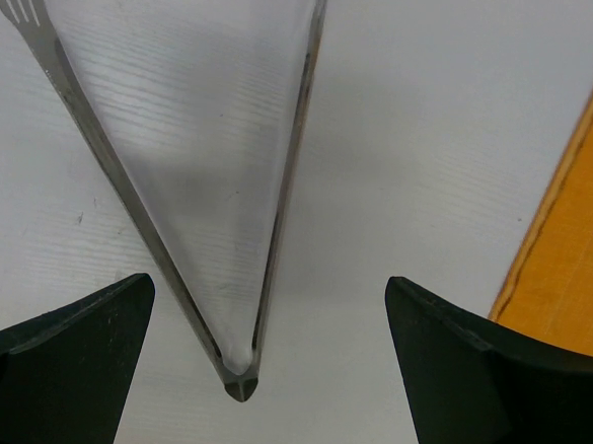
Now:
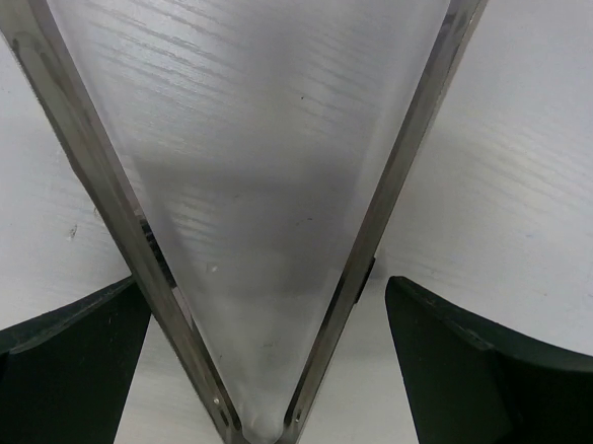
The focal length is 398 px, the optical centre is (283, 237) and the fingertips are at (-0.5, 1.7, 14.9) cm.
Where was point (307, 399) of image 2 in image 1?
[264, 329]
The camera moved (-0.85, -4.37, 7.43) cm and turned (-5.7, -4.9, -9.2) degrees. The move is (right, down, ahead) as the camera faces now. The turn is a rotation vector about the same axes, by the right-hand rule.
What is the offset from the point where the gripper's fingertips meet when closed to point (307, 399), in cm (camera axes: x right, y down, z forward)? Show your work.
In image 1: (264, 329)
Lens distortion: small
Corrected for the turn = (264, 329) rotated by (5.7, 4.9, 9.2) degrees = (287, 287)
Shift in y = 287 - 399 = -112 px
Pixels from centre = 287 - 237 = 50 px
Depth = (focal length * move down - pixels from centre * move ahead) / shift = (398 * (-4.37) - 50 * 7.43) / (-112) = (-1739.26 - 371.5) / (-112) = -2110.76 / (-112) = 18.8 cm
Right of the camera = (x - centre x) * depth / focal length = (307 - 283) * 18.8 / 398 = 1.1 cm
Down from the camera = (y - centre y) * depth / focal length = (399 - 237) * 18.8 / 398 = 7.7 cm
From the fingertips = (right, down, depth) - fingertips = (1.1, 7.7, 18.8) - (-0.5, 1.7, 14.9) = (1.6, 6.0, 3.9) cm
Between the fingers? no
